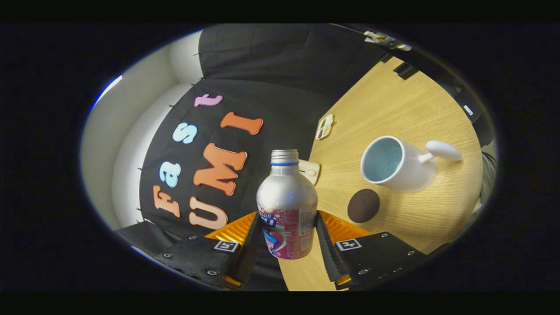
the bottle located at [287, 206] vs the spot at pixel [219, 109] closest	the bottle located at [287, 206]
the table located at [393, 113] vs the spot at pixel [363, 240] farther	the table located at [393, 113]
true distance the bottle located at [287, 206] to the table located at [393, 113]	10.0 inches
camera-to-spot at pixel [207, 179] distance	29.8 inches
far object the spot at pixel [244, 107] vs the spot at pixel [302, 210]	the spot at pixel [244, 107]
